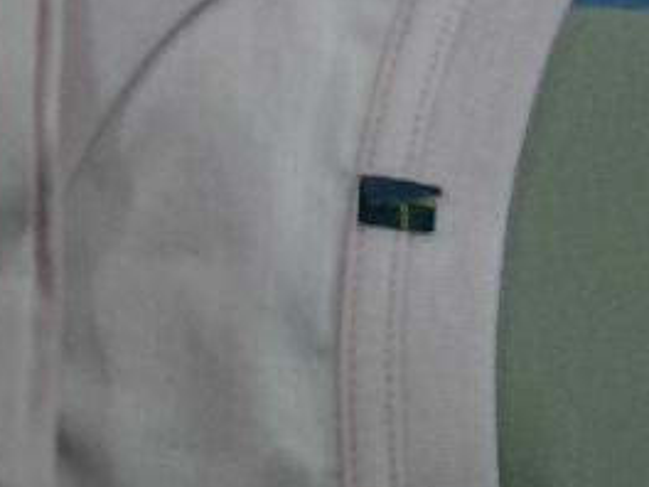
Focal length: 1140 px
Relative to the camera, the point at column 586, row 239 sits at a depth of 177 mm.
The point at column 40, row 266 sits 157 mm from the camera.
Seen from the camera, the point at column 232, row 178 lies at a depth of 164 mm.
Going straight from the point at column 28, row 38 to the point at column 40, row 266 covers 32 mm.
